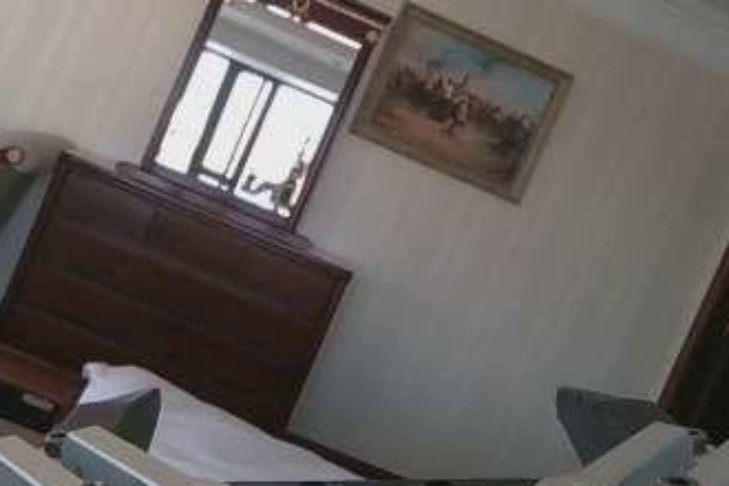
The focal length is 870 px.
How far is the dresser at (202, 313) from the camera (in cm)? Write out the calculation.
Physical size ≈ 114.4 cm
Edges: (27, 239), (312, 360)
Size in the image = √((312 - 27)² + (360 - 239)²) = 310 px
Distance = focal length · physical size / size in the image = 870 · 114.4 / 310 = 321.1 cm
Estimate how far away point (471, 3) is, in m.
3.733
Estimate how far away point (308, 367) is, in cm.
329.0
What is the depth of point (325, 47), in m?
3.657
